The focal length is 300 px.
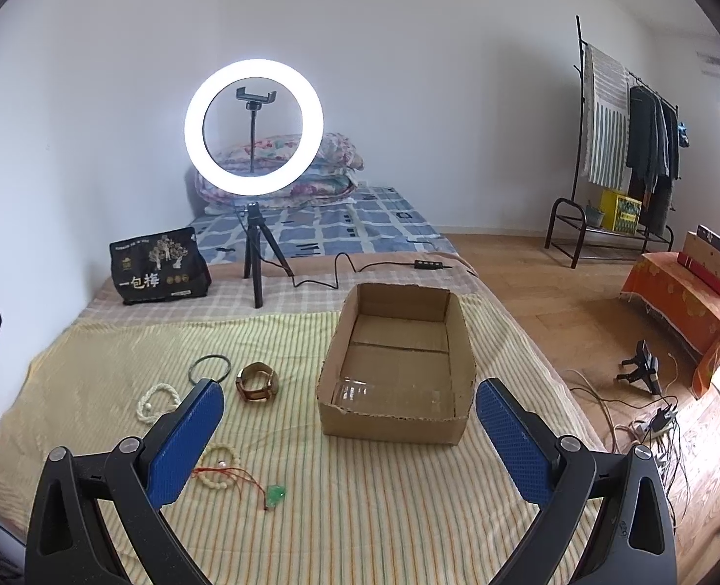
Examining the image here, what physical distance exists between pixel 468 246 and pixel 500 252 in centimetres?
20.8

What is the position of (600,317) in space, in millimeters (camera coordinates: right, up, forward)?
(1117, -115, 1060)

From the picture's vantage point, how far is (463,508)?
0.763 ft

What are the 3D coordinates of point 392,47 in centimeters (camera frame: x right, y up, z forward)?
(20.1, 139.8, 129.0)

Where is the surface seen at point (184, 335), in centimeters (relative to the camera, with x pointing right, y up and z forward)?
(-31.0, -7.6, 46.4)

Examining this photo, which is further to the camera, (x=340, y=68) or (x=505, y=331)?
(x=340, y=68)

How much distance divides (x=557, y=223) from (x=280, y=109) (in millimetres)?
2018

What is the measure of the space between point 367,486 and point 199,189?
1281 mm

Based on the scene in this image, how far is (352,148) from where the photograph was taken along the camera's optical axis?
47.70 inches

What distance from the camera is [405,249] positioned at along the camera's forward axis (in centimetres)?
83.4

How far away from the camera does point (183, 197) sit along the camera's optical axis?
1091 mm

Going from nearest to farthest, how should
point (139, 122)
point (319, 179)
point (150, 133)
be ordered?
1. point (139, 122)
2. point (150, 133)
3. point (319, 179)

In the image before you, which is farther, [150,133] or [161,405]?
[150,133]

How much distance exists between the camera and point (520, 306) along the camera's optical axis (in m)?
1.16

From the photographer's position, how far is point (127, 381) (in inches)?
13.89

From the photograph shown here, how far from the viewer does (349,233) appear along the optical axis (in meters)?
0.97

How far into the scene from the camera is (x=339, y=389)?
1.220ft

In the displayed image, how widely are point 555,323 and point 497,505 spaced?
41.11 inches

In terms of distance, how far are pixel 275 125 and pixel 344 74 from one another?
1.618 feet

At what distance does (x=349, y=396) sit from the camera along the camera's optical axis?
0.36 m

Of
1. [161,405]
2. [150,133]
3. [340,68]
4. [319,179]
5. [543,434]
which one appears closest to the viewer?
[543,434]

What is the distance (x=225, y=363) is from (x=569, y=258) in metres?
2.03

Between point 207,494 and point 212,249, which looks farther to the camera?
point 212,249
